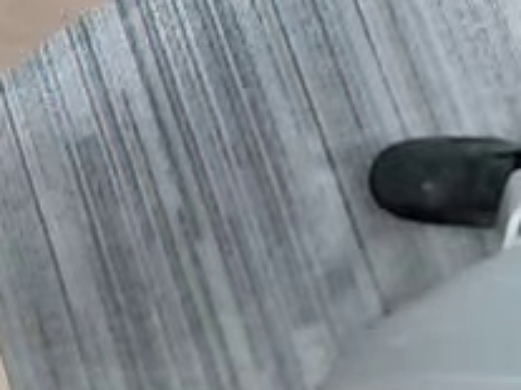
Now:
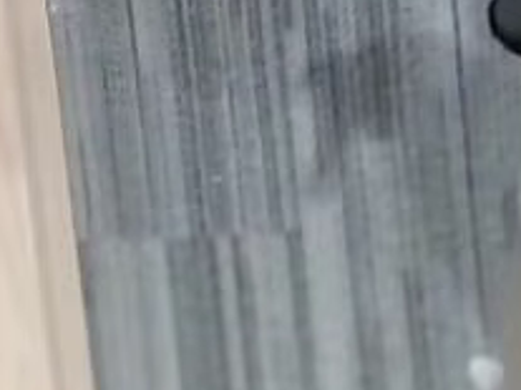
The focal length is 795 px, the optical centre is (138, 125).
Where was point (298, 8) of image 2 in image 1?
[203, 219]
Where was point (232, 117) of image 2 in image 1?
[166, 332]
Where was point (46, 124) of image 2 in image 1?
out of view
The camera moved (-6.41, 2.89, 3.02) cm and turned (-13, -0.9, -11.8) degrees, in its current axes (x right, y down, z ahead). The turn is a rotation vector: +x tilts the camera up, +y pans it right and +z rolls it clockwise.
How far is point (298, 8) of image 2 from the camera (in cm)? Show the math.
Match in image 1: (203, 219)
Lens distortion: small
Without the rotation = (203, 219) rotated by (13, 0.9, 11.8) degrees = (213, 52)
Shift in x = 213 - 298 = -85 px
Pixels from centre = 213 - 138 = 75 px
Depth = (focal length · move right - pixels from centre · move ahead) / shift = (795 · (-6.41) - 75 · 3.02) / (-85) = (-5095.95 - 226.5) / (-85) = -5322.45 / (-85) = 62.6 cm
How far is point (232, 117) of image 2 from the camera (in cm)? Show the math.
Match in image 1: (166, 332)
Lens distortion: small
Without the rotation = (166, 332) rotated by (13, 0.9, 11.8) degrees = (154, 151)
Shift in x = 154 - 232 = -78 px
Pixels from centre = 154 - 138 = 16 px
Depth = (focal length · move right - pixels from centre · move ahead) / shift = (795 · (-6.41) - 16 · 3.02) / (-78) = (-5095.95 - 48.32) / (-78) = -5144.27 / (-78) = 66.0 cm
